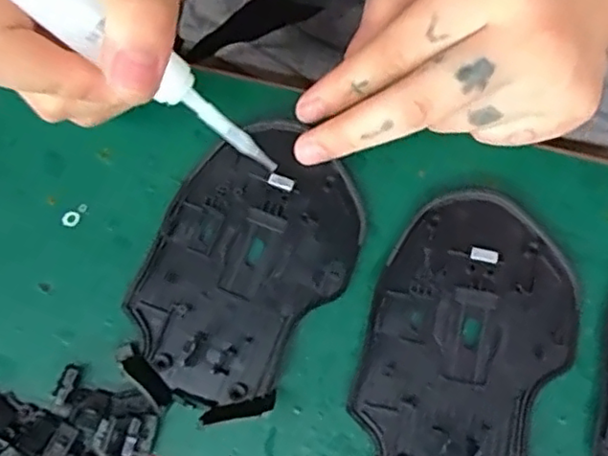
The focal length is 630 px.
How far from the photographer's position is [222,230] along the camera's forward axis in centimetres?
25.0

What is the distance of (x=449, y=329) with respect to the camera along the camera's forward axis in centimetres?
24.0

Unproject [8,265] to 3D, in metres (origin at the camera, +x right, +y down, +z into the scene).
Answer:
(-0.119, 0.015, 0.257)

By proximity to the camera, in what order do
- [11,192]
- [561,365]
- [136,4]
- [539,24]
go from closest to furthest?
[136,4] → [539,24] → [561,365] → [11,192]

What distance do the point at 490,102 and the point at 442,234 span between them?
0.174 feet

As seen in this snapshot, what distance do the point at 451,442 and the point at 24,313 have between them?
0.171 m

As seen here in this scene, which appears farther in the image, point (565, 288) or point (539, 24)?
point (565, 288)

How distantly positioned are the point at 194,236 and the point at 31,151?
80mm

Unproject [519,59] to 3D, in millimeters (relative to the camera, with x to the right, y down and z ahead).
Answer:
(74, -58, 217)

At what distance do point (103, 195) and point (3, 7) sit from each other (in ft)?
0.293

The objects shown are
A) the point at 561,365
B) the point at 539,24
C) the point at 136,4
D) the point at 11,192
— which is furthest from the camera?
the point at 11,192

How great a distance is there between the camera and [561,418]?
233 millimetres

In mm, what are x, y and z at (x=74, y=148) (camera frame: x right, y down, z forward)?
(-95, -33, 262)

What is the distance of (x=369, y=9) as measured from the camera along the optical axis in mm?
246

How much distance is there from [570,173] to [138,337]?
7.18 inches

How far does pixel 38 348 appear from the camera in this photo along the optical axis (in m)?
0.247

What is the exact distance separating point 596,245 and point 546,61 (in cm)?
7.7

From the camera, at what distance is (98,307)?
24.9 centimetres

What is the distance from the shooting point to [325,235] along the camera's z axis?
9.78 inches

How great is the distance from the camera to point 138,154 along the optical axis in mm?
259

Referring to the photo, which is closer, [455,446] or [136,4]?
[136,4]

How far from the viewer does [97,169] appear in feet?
0.854

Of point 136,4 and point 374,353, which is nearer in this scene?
point 136,4
